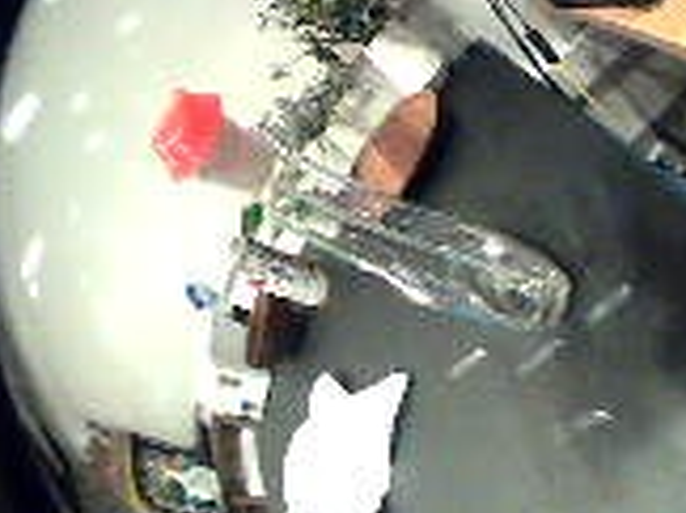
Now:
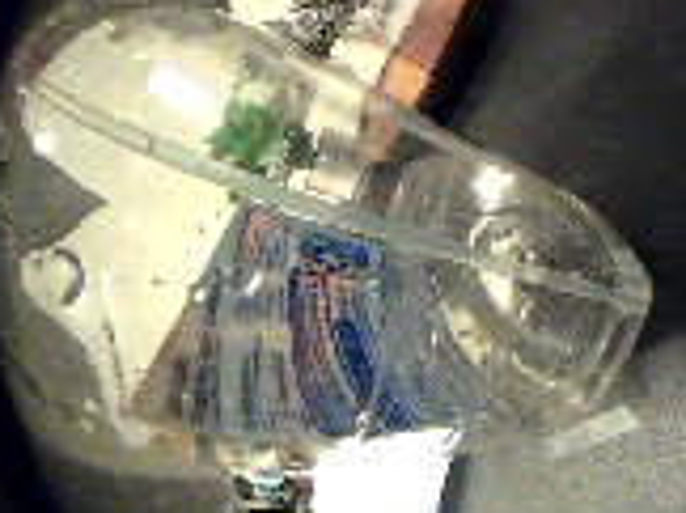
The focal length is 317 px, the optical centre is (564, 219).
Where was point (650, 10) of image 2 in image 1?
[514, 177]
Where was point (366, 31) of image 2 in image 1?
[349, 116]
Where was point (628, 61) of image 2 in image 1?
[500, 203]
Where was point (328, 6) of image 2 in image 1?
[326, 97]
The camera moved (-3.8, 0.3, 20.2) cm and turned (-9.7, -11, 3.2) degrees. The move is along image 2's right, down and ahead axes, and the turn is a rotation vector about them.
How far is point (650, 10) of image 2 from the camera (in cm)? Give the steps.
Match in image 1: (514, 177)
Lens distortion: too large to triangulate
Depth by eye ≈ 14.4 cm
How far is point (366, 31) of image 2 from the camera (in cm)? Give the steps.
Match in image 1: (349, 116)
Lens distortion: too large to triangulate
Depth by eye ≈ 40.5 cm
